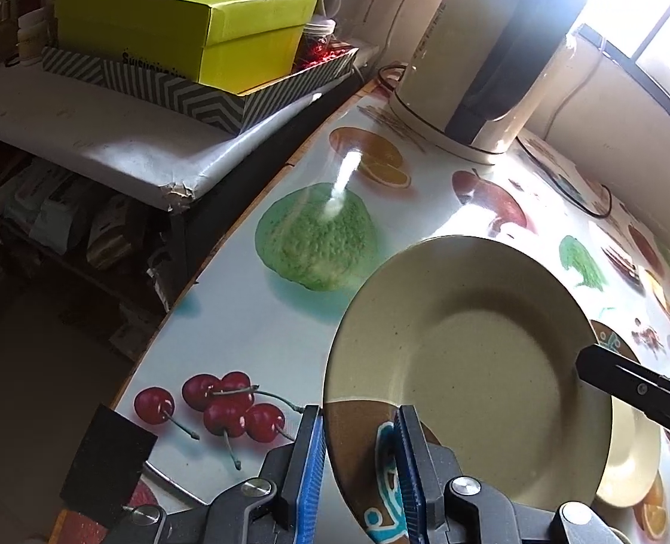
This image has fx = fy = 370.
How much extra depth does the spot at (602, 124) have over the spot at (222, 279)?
282 mm
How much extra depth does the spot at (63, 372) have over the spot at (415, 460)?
541 mm
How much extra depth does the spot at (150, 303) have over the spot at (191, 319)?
292 mm
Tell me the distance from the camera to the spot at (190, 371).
156 mm
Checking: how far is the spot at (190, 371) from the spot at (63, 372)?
726 mm
